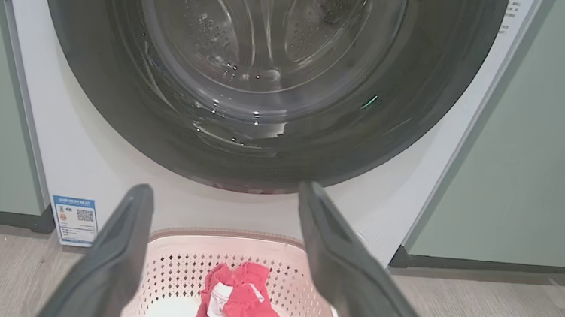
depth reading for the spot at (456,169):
61.9 cm
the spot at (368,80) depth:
49.8 cm
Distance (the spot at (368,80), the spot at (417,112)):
7.3 cm
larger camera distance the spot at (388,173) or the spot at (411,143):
the spot at (388,173)
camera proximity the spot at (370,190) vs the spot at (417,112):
the spot at (417,112)
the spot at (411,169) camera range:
58.8 cm
